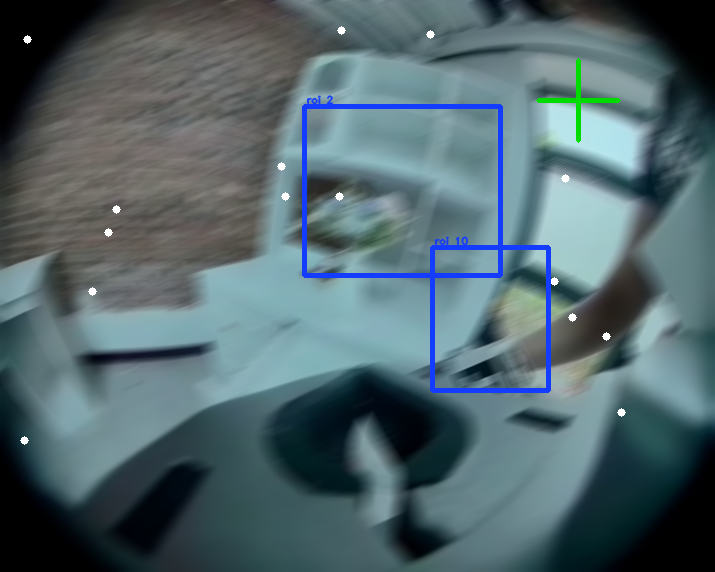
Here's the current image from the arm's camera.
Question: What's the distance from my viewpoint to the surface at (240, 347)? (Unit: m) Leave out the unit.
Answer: 0.517

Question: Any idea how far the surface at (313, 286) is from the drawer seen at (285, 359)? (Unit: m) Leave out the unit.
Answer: 0.297

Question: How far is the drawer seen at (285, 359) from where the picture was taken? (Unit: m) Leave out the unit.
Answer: 0.434

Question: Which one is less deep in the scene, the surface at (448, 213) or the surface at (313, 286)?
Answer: surface at (313, 286)

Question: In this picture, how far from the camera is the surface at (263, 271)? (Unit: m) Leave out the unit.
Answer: 0.659

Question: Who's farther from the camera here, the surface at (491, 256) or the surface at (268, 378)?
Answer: surface at (491, 256)

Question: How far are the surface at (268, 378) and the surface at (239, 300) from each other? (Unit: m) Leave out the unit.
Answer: 0.254

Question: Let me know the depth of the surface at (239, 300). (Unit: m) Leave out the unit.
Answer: 0.456

